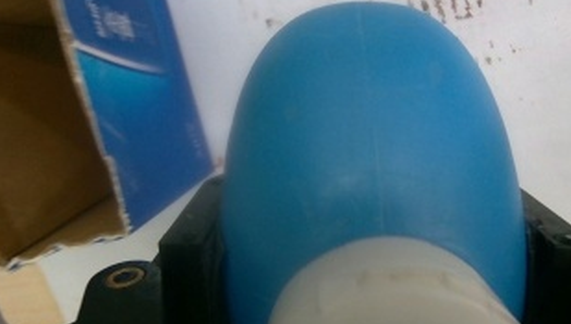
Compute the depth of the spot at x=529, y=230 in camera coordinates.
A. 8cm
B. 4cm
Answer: A
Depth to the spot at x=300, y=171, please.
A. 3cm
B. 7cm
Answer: B
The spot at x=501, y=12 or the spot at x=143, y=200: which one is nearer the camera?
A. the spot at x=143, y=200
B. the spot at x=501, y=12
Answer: A
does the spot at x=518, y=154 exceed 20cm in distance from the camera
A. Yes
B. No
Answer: A
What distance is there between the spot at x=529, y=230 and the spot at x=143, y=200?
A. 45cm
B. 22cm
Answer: B
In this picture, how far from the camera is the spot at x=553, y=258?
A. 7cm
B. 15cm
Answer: A
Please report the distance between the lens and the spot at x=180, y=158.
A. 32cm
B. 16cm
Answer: A
